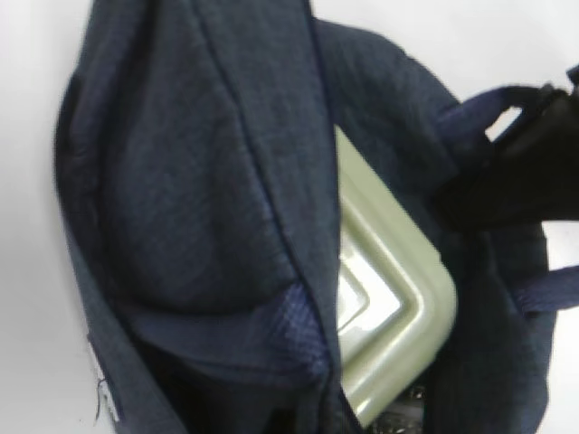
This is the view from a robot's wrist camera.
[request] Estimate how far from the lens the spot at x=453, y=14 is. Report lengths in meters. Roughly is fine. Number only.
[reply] 0.47
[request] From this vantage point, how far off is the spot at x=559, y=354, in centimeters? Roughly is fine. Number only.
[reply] 39
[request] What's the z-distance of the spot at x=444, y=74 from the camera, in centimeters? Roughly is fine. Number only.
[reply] 44
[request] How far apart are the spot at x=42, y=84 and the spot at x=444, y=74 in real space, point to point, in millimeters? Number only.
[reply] 351
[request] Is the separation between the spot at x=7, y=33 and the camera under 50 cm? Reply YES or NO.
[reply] YES
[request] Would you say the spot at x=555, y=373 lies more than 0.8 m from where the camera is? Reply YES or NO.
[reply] NO
